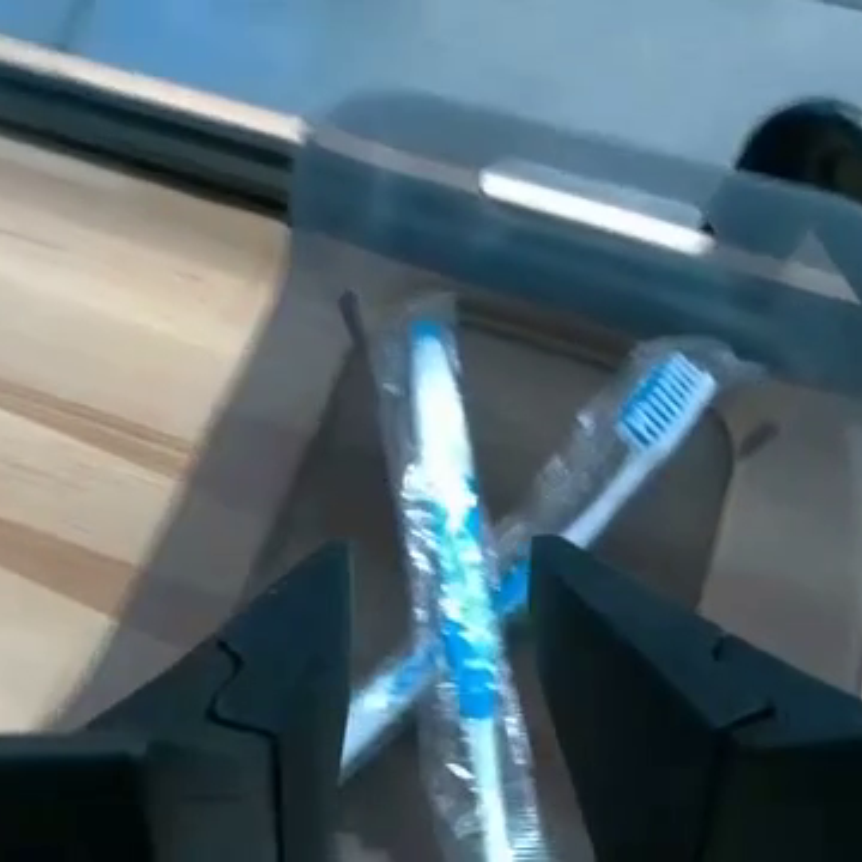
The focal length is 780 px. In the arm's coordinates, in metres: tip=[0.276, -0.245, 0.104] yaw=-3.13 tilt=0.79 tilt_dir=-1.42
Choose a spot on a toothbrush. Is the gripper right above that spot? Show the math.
Toothbrush: at (441, 477)
Where the gripper would land: (469, 645)
Error right in the image ≈ -0.006 m
Error up in the image ≈ 0.043 m
Image right, in the arm's axes = (cos(yaw), sin(yaw)) = (cos(-3.13), sin(-3.13)) = (-1.000, -0.012)
Image up, in the arm's axes = (-sin(yaw), cos(yaw)) = (0.012, -1.000)
Move = error right × image right + error up × image up = -0.006 × (-1.000, -0.012) + 0.043 × (0.012, -1.000) = (0.007, -0.043) m
Target = tip + move = (0.276, -0.245) + (0.007, -0.043) = (0.283, -0.288) m
Length of the move = √(0.007² + (-0.043)²) = 0.044 m
Lined up (within 0.02 m)? 0.044 ≥ 0.02, so no
